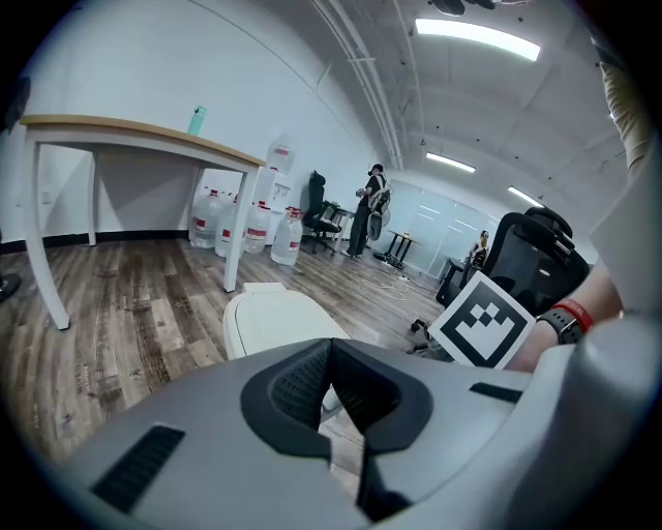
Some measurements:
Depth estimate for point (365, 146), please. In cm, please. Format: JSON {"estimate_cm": 355.6}
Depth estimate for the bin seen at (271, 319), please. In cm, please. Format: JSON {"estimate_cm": 29.5}
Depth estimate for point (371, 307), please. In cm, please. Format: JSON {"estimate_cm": 148.0}
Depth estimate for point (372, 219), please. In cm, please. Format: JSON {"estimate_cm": 304.7}
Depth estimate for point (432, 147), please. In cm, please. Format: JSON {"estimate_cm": 404.4}
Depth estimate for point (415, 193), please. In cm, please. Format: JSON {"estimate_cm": 511.8}
